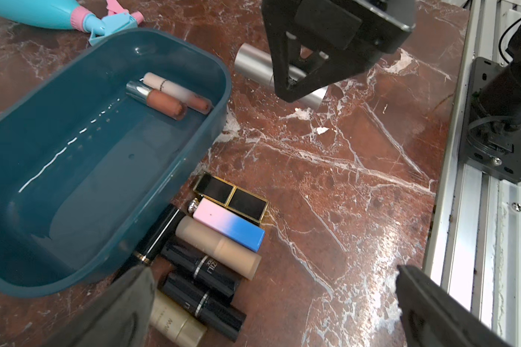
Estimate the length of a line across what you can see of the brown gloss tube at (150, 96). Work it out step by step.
Actual span ~ 8.0 cm
Endpoints: (126, 85), (185, 113)
Span in pixels = sqrt((185 - 126)**2 + (113 - 85)**2) = 65 px
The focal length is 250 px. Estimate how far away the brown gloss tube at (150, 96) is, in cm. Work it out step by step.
Distance from the camera = focal length * actual span / span in pixels = 250 * 8.0 / 65 = 30.8 cm
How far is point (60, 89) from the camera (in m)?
0.260
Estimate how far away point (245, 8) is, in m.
0.443
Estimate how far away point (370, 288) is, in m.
0.240
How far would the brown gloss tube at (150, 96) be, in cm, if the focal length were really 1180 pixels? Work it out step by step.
Distance from the camera = focal length * actual span / span in pixels = 1180 * 8.0 / 65 = 145.2 cm
